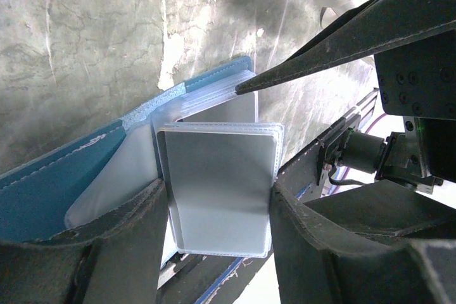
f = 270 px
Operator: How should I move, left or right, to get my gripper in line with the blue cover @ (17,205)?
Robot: left
